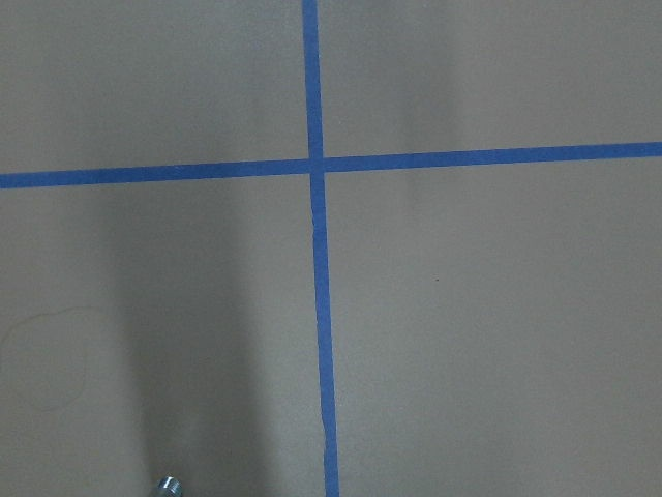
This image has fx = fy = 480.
How far is it from the point at (112, 300) over to the point at (643, 422)? In cm, please. Digits only.
Answer: 39.5
the depth at the point at (564, 315)? In cm, please. Digits only.
Answer: 34.1
Give the depth of the point at (132, 426) relative to the camera. In cm, please. Digits only.
Answer: 34.2
From this vantage point, how far off is the point at (643, 422)? In cm, please. Digits only.
Answer: 35.0
Compute the depth of the point at (320, 111) in camera coordinates. In cm, please. Digits only.
Answer: 32.6
